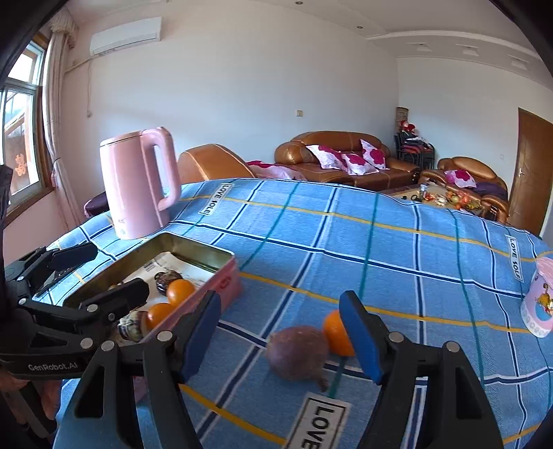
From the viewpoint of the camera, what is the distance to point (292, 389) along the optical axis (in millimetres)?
138

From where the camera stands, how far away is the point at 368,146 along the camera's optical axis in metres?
2.652

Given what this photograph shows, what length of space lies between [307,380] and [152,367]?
5.25 inches

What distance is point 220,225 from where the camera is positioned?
372 millimetres

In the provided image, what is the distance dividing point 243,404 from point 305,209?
30.3cm

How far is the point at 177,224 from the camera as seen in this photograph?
1.310 feet

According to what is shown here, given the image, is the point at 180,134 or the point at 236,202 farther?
the point at 180,134

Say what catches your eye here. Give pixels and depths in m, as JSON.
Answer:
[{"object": "dull purple round fruit", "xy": [297, 352], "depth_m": 0.133}, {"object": "blue checked tablecloth", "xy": [345, 242], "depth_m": 0.298}]

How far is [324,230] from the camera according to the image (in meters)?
0.321

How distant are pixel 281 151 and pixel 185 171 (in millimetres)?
1420

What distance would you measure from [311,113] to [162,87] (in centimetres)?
190.5

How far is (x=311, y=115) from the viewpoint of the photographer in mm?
2503

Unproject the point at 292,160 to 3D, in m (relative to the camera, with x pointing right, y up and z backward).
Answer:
(0.146, 0.869, -2.261)

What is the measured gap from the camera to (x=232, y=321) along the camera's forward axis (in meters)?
0.204

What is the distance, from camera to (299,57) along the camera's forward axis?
2024mm

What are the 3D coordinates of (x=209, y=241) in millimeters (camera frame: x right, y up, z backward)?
(-116, -6, -338)

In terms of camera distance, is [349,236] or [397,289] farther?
[349,236]

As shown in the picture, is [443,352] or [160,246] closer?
[443,352]
